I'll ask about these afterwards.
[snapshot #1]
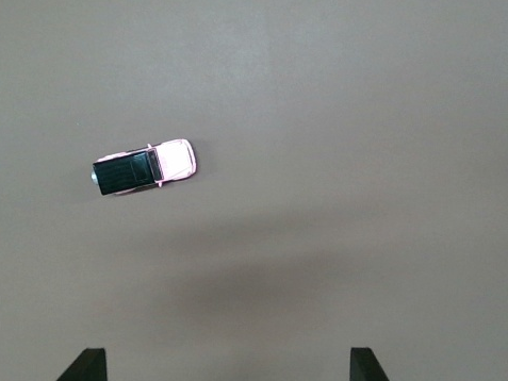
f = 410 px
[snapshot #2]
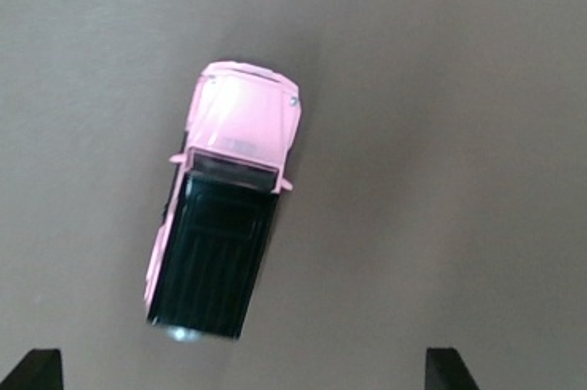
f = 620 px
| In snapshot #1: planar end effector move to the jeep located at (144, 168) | 5.2 in left; 2.7 in up. |
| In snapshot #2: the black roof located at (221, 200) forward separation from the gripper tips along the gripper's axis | 4.2 in. |
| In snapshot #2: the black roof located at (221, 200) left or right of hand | Left. |
